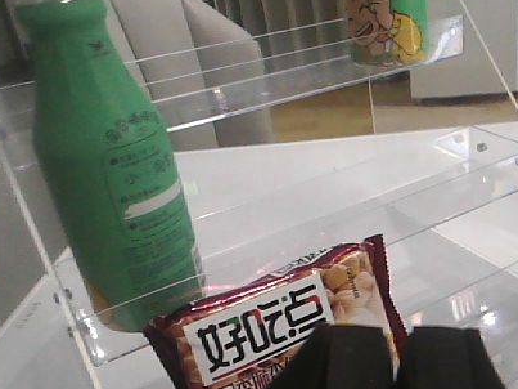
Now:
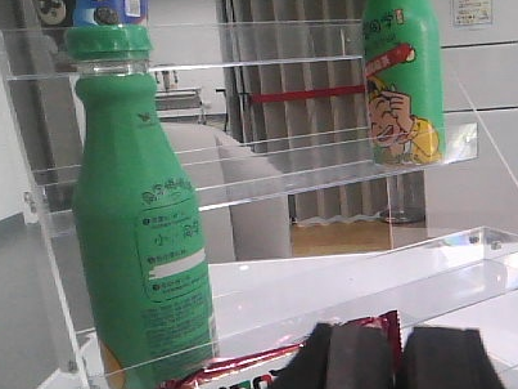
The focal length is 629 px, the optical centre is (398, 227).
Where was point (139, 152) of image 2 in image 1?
[97, 86]
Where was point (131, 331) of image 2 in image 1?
[112, 271]
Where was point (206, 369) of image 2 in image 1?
[193, 305]
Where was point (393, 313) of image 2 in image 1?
[379, 237]
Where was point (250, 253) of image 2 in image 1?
[230, 129]
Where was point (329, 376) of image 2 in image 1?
on the gripper
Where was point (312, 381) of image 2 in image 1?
on the gripper
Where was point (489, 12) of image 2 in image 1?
out of view
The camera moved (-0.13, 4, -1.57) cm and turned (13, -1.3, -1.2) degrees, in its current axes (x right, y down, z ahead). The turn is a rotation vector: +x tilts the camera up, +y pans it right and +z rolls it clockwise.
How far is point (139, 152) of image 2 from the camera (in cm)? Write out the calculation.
Same point in image 1: (97, 86)
Lens distortion: small
Corrected for the turn = (97, 86) rotated by (-13, 1.3, 1.2) degrees = (123, 226)
Shift in y = 226 - 152 = 74 px
Pixels from centre = 226 - 227 = -1 px
Depth = (focal length * move down - pixels from centre * move ahead) / shift = (629 * 4 - (-1) * (-1.57)) / 74 = (2516 - 1.57) / 74 = 2514.43 / 74 = 34.0 cm
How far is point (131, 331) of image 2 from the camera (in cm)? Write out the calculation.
Same point in image 1: (112, 271)
Lens distortion: small
Corrected for the turn = (112, 271) rotated by (-13, 1.3, 1.2) degrees = (115, 412)
Shift in y = 412 - 331 = 81 px
Pixels from centre = 412 - 227 = 185 px
Depth = (focal length * move down - pixels from centre * move ahead) / shift = (629 * 4 - 185 * (-1.57)) / 81 = (2516 - (-290.45)) / 81 = 2806.45 / 81 = 34.6 cm
